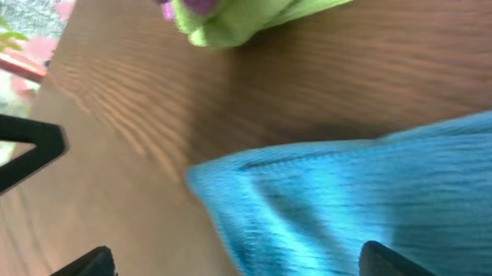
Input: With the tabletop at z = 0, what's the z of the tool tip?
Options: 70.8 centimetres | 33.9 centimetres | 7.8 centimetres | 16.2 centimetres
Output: 7.8 centimetres
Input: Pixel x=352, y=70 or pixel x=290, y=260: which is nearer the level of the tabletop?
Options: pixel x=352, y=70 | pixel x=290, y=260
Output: pixel x=352, y=70
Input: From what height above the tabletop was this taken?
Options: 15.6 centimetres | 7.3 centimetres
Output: 15.6 centimetres
